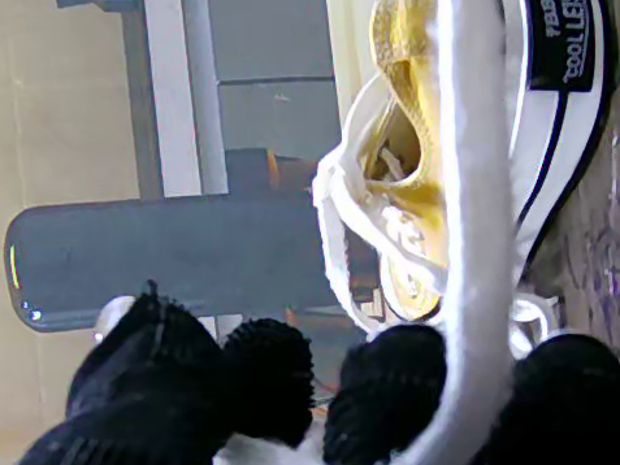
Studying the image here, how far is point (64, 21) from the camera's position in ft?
1.713

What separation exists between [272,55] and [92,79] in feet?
0.402

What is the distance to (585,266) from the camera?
217mm

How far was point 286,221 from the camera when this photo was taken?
0.483m

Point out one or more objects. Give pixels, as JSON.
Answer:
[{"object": "lace", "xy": [454, 237]}]

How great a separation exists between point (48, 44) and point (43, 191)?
10.2 centimetres

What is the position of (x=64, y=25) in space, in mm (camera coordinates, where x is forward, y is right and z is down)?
(521, -165, -137)

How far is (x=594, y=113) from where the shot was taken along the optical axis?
0.202 m

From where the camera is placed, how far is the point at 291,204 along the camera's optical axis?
0.488m

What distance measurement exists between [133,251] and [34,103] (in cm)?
12.4

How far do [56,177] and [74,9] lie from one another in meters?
0.119

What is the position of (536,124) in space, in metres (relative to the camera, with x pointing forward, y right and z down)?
(0.206, 0.065, -0.030)

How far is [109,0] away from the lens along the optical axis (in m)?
0.528

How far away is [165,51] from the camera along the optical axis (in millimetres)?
522

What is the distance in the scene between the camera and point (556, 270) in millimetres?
237
